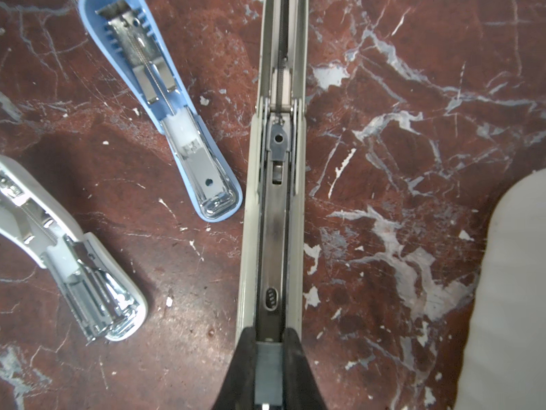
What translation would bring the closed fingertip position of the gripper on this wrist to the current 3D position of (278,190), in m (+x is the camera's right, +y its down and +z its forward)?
(0.007, -0.058, 0.015)

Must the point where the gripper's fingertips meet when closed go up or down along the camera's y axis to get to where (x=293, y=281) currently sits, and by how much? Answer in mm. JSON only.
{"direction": "up", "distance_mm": 18}

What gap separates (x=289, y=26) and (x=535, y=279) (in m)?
0.153

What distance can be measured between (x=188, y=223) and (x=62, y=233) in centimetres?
6.3

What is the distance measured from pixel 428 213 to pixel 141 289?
17.3 centimetres

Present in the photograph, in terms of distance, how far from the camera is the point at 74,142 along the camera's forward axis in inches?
5.42

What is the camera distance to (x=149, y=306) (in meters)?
0.132

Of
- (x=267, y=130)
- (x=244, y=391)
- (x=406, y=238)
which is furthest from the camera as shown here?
(x=406, y=238)

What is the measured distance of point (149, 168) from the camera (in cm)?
13.7

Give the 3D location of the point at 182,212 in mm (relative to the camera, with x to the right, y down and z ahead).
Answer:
(-54, 4, 136)

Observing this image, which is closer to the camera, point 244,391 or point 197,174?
point 244,391

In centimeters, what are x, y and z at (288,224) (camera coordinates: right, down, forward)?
(0.7, 0.9, 10.7)

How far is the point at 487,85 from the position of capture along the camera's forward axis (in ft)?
0.471

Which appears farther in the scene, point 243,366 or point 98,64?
point 98,64

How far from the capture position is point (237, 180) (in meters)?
0.132

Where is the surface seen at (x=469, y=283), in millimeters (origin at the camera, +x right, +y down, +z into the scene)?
(112, 42, 136)

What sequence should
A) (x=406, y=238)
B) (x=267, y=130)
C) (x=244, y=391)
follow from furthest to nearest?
(x=406, y=238) > (x=267, y=130) > (x=244, y=391)

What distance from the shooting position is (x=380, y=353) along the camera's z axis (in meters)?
0.132

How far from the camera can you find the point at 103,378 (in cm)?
12.9

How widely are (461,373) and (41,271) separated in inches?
9.58

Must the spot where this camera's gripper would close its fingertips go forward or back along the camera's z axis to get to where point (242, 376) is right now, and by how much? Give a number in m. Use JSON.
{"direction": "back", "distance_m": 0.027}

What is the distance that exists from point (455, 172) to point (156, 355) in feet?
0.659

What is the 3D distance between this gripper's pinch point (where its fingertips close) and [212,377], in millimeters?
62

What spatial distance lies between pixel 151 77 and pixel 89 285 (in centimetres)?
10.6

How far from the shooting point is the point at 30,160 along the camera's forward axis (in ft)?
0.448

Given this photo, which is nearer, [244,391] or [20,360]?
[244,391]

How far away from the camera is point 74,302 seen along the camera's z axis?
115mm
